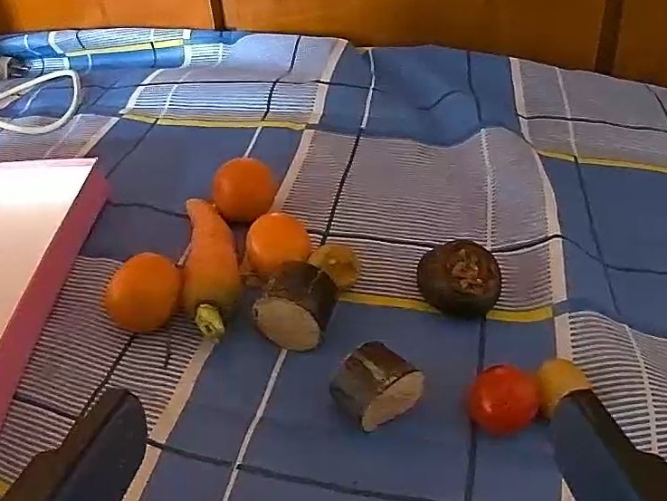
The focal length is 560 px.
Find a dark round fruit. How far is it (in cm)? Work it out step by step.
Position in the image: (457, 274)
Opposite edges: (417, 278), (500, 278)
Span in pixels = 500 - 417 = 83 px
Real span ≈ 4.2 cm
Depth = focal length · real span / span in pixels = 560 · 4.2 / 83 = 28.3 cm
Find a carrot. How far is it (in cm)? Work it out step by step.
Position in the image: (211, 266)
Opposite edges: (183, 268), (238, 268)
Span in pixels = 238 - 183 = 55 px
Real span ≈ 2.8 cm
Depth = focal length · real span / span in pixels = 560 · 2.8 / 55 = 28.5 cm
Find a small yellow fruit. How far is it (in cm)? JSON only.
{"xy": [557, 377], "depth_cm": 22.0}
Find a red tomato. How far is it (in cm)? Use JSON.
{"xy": [502, 401], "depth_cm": 21.4}
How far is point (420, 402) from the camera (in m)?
0.237
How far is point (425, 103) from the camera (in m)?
0.432
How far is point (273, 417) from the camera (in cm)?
23.2
